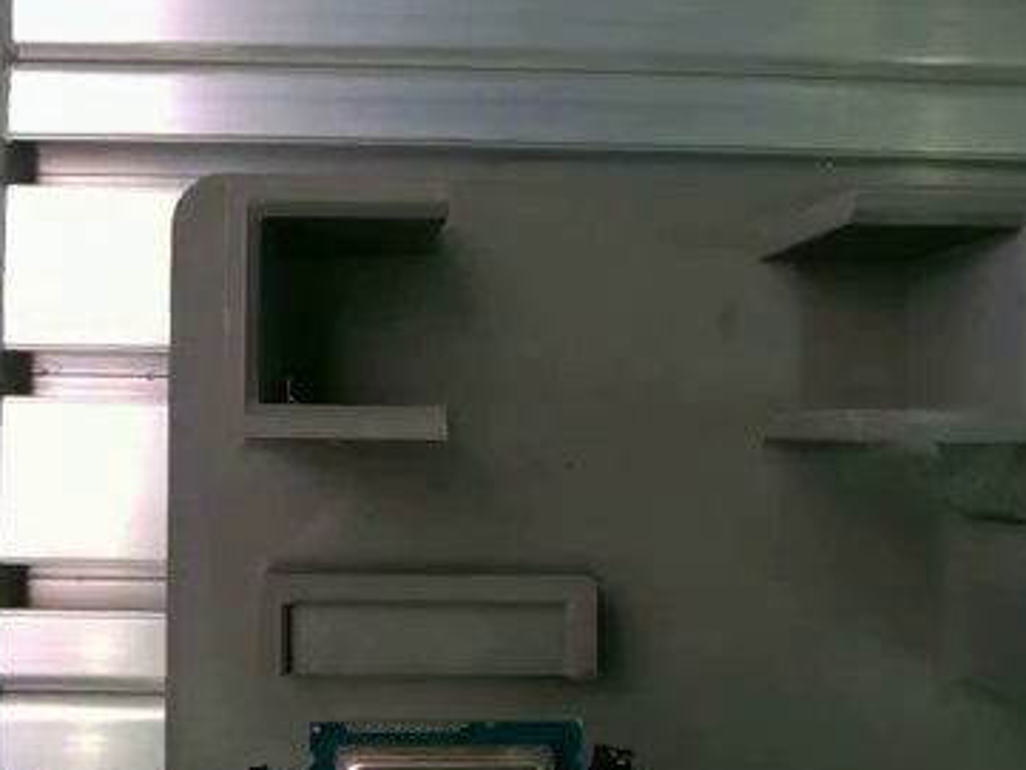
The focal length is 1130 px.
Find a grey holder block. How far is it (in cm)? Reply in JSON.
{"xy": [927, 285], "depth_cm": 19.6}
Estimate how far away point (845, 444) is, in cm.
20.6
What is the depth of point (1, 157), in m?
0.212
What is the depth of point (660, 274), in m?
0.207
